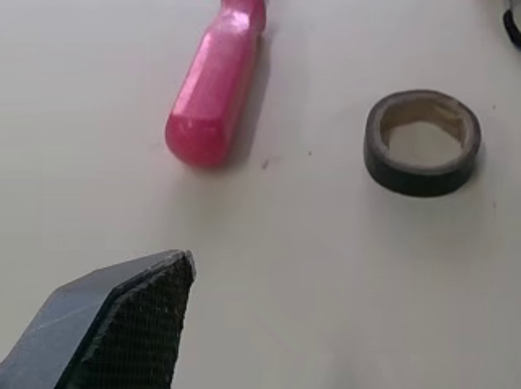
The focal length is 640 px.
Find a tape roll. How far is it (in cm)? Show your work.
Pixel: (421, 106)
Endpoints: (366, 135), (477, 151)
Apparent size = √((477 - 366)² + (151 - 135)²) = 112 px
Real size ≈ 3.8 cm
Distance from the camera = focal length × real size / apparent size = 640 × 3.8 / 112 = 21.7 cm
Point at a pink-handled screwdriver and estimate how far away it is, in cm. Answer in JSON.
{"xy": [211, 98], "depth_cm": 21.1}
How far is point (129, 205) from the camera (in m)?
0.207
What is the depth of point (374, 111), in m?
0.227
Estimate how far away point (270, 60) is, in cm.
25.5
